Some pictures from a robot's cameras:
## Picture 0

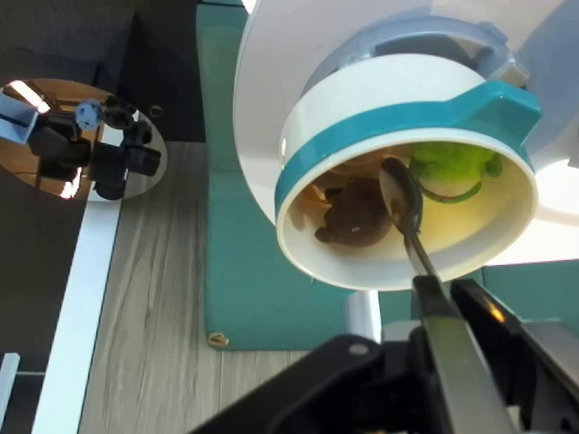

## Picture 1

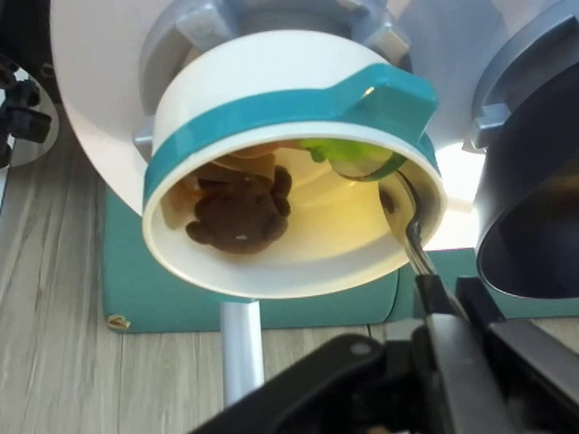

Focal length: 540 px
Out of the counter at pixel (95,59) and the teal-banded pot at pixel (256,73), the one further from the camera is the counter.
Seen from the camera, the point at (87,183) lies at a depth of 160.3 centimeters.
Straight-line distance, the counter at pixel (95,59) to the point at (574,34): 21.4 centimeters.
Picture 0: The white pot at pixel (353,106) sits 22.2 centimeters from the camera.
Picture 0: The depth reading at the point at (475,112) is 20.0 centimeters.
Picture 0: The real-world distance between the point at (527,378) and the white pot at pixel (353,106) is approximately 13.8 centimeters.
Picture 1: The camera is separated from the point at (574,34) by 23.7 centimeters.
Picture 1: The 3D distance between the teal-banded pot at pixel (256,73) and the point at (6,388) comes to 133.7 centimeters.
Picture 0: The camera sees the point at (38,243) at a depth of 226.3 centimeters.
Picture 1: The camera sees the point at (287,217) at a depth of 26.5 centimeters.
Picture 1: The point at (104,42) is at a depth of 24.1 centimeters.
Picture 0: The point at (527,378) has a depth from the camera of 11.5 centimeters.
